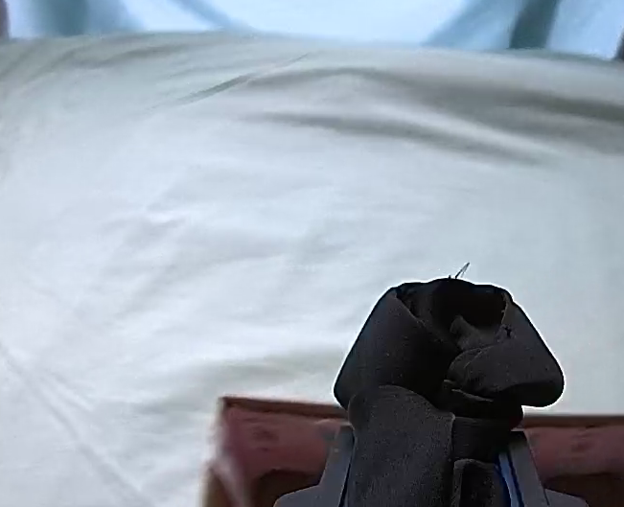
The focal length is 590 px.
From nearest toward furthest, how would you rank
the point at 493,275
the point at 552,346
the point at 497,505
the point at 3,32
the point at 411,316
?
the point at 497,505 < the point at 411,316 < the point at 552,346 < the point at 493,275 < the point at 3,32

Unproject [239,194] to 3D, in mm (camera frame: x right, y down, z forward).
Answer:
(-77, -62, 615)

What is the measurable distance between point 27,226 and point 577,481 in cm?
59.1

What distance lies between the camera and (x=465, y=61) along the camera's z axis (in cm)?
71.4

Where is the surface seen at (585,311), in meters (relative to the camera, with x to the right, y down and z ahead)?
(0.254, 0.053, 0.508)

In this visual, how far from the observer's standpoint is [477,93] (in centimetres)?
68.7

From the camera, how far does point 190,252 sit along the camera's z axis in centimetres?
56.4

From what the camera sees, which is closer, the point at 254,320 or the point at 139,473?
the point at 139,473

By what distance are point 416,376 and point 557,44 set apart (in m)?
1.046

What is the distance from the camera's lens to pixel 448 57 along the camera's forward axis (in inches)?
28.38

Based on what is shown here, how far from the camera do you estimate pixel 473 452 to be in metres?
0.098

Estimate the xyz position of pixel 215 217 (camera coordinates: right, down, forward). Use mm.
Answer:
(-99, -37, 593)

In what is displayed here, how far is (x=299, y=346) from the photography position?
49.5cm

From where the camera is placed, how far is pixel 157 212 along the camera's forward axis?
1.966 ft

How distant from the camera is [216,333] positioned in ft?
1.659

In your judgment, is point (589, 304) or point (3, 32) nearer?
point (589, 304)

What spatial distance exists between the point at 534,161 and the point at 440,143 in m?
0.111

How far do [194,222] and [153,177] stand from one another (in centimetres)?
8.9

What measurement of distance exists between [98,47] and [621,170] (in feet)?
2.483

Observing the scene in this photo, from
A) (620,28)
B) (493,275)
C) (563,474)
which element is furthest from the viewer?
(620,28)

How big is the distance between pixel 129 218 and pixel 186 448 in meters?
0.262

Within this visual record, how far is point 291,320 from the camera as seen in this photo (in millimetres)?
513

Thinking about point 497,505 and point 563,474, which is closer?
point 497,505
